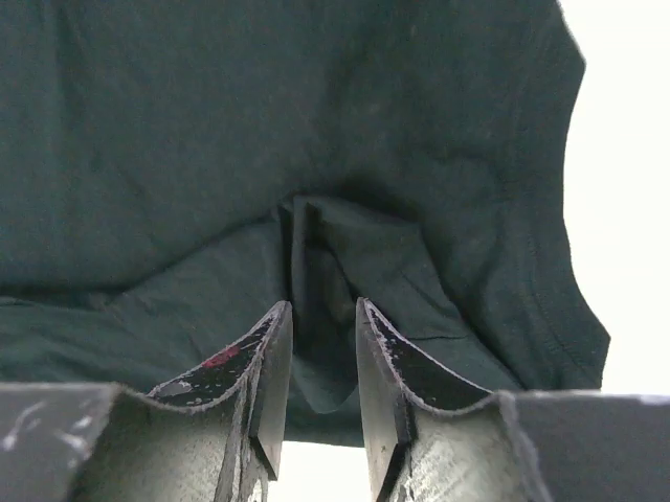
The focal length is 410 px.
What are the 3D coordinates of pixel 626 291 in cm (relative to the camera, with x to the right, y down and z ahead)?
(14.1, 1.8, 19.5)

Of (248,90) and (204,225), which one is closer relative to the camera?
(248,90)

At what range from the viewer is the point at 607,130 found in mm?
178

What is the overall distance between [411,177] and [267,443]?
156 millimetres

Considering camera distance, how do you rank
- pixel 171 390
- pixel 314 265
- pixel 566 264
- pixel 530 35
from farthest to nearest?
pixel 314 265, pixel 566 264, pixel 530 35, pixel 171 390

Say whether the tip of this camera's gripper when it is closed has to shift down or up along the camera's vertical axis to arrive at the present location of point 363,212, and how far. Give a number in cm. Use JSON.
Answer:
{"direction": "up", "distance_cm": 4.2}

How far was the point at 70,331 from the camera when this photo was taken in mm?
324

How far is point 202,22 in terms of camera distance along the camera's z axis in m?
0.216

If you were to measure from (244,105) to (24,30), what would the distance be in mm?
159

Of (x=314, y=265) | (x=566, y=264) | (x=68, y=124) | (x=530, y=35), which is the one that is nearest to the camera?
(x=530, y=35)

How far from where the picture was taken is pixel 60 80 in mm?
256

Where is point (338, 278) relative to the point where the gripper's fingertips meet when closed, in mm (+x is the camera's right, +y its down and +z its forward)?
(6, -6, 84)

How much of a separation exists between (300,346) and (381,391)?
0.159m

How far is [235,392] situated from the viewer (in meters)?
0.072

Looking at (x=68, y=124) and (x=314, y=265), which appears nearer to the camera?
(x=314, y=265)

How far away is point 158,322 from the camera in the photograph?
0.960 ft

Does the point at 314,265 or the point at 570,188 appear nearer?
the point at 570,188

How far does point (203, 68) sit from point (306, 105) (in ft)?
0.209

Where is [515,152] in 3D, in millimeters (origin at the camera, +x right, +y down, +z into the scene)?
(83, -47, 188)

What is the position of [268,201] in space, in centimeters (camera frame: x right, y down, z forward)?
(-3.8, -3.1, 23.6)

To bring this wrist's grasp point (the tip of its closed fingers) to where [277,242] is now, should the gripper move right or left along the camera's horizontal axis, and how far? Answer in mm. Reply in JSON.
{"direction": "left", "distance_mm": 30}

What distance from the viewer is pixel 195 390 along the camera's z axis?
0.236 feet

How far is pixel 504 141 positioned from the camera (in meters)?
0.189

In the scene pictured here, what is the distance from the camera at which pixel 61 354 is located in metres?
0.336

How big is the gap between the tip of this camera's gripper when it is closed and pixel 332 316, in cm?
9.1

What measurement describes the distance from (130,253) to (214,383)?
237mm

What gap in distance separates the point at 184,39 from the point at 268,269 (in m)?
0.137
